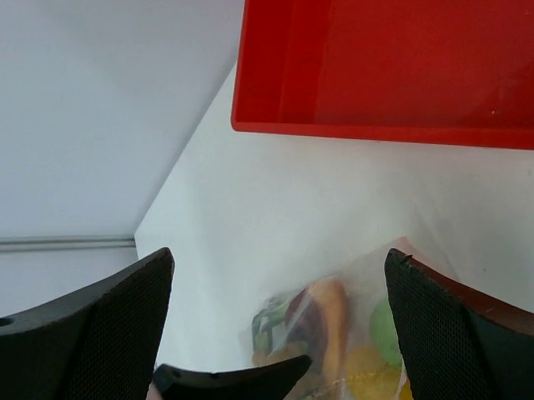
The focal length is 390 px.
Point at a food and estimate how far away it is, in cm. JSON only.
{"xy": [382, 333], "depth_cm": 42.3}
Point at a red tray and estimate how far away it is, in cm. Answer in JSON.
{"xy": [362, 52], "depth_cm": 45.4}
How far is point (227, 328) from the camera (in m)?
0.720
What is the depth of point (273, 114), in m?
0.573
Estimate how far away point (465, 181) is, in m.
0.363
